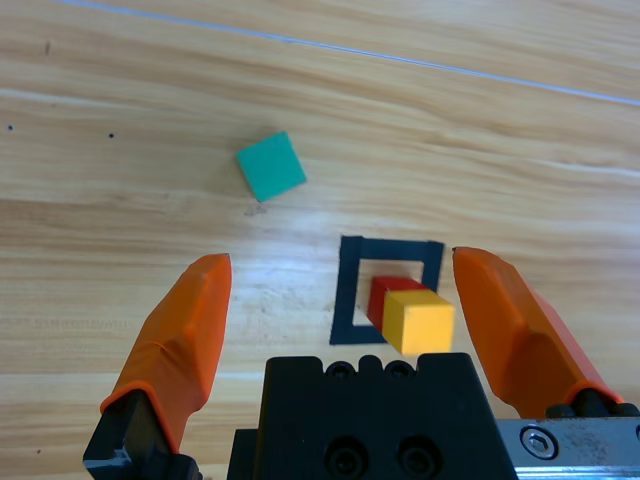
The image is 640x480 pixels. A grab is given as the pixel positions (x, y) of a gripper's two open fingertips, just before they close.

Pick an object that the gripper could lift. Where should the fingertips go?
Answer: [[232, 183], [303, 151]]

